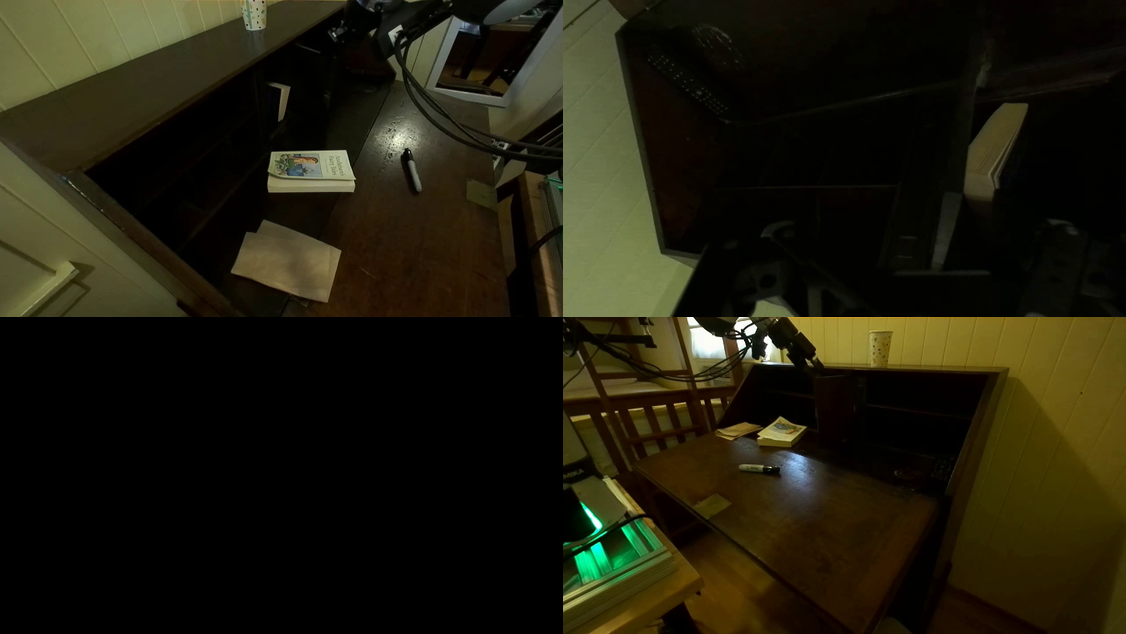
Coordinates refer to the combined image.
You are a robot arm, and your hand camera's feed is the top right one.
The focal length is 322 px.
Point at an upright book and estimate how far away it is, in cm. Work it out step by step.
Pixel: (992, 154)
Opposite edges: (972, 199), (1008, 103)
Size in pixels = √((1008 − 972)² + (199 − 103)²) = 103 px
Actual size ≈ 12.1 cm
Depth = focal length × actual size / size in pixels = 322 × 12.1 / 103 = 37.8 cm
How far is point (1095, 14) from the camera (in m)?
0.283
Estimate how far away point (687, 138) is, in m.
0.529
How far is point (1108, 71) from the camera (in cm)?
31.7
